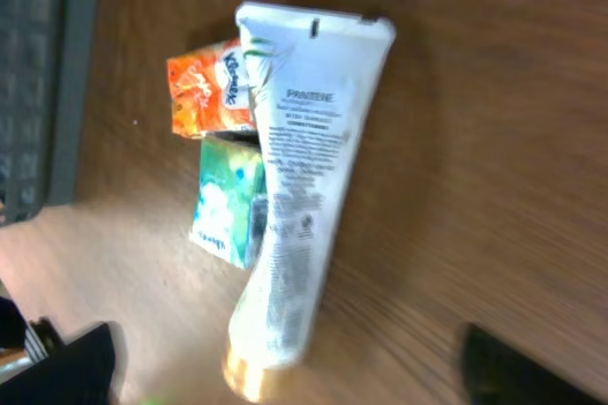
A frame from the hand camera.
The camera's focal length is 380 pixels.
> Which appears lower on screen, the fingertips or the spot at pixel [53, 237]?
the fingertips
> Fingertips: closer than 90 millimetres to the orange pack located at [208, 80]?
no
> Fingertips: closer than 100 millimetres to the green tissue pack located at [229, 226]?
no
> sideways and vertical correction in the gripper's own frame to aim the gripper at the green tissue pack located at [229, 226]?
left by 34 millimetres, down by 35 millimetres
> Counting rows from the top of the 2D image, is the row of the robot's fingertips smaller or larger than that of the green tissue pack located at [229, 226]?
larger
